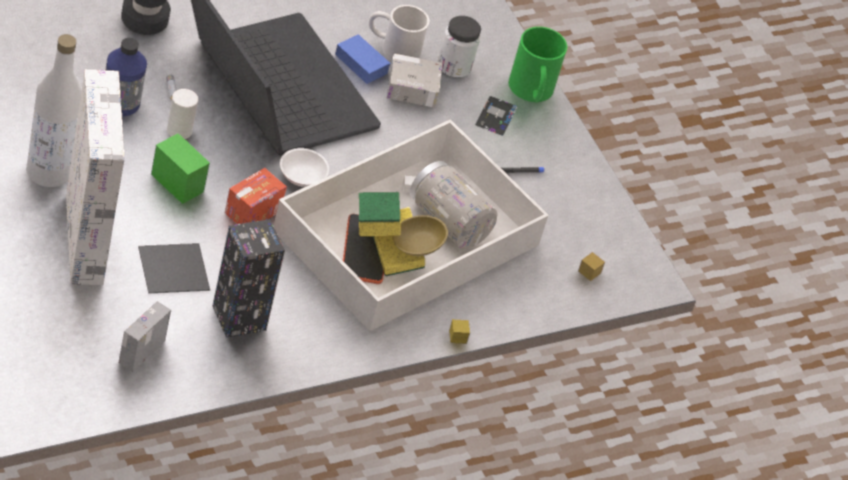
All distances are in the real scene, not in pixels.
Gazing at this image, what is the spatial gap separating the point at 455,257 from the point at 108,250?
612 millimetres

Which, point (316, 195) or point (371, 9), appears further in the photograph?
point (371, 9)

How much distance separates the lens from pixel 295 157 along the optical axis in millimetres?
5053

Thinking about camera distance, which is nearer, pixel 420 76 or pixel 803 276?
pixel 420 76

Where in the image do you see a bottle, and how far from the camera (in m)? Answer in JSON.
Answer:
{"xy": [55, 119], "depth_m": 4.801}

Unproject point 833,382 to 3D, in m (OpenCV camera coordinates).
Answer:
(0.848, 0.295, 6.119)

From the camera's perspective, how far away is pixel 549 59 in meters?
5.206

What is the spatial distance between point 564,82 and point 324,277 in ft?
5.991

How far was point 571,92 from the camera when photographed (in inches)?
258.69

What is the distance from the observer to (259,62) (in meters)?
5.198

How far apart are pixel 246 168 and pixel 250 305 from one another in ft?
1.259

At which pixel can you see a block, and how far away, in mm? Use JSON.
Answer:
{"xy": [180, 168], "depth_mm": 4904}

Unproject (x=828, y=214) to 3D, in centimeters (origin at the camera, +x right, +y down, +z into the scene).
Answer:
(88.5, -5.6, 646.0)

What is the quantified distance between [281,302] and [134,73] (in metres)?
0.487

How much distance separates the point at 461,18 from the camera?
5.243 meters

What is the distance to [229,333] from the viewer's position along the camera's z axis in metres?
4.757

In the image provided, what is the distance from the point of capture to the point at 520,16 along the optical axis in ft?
22.021

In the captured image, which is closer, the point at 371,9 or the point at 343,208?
the point at 343,208

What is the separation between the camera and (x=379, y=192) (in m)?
4.953
